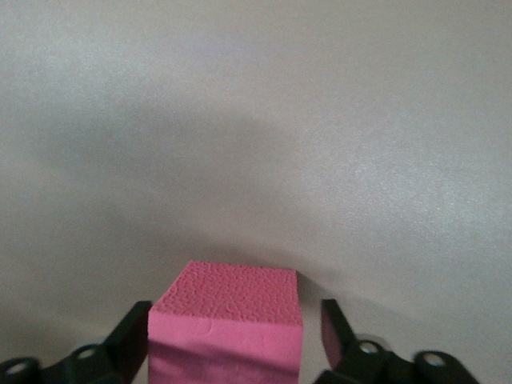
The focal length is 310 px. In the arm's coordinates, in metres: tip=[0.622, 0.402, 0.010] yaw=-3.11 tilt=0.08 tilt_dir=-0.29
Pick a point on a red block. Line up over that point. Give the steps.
Red block: at (226, 324)
Going straight down, the gripper lands at: (237, 305)
Error right in the image ~ 0.003 m
Error up in the image ~ 0.016 m (as if seen from straight overhead; perspective puts the point's pixel below the landing spot)
Image right, in the arm's axes = (cos(yaw), sin(yaw)) = (cos(-3.11), sin(-3.11)) = (-1.000, -0.032)
Image up, in the arm's axes = (-sin(yaw), cos(yaw)) = (0.032, -1.000)
Move = error right * image right + error up * image up = 0.003 * (-1.000, -0.032) + 0.016 * (0.032, -1.000) = (-0.002, -0.016) m
Target = tip + move = (0.622, 0.402) + (-0.002, -0.016) = (0.620, 0.386) m
Distance to move = sqrt((-0.002)**2 + (-0.016)**2) = 0.016 m
Lined up before moving (within 0.02 m)? 0.016 < 0.02, so yes
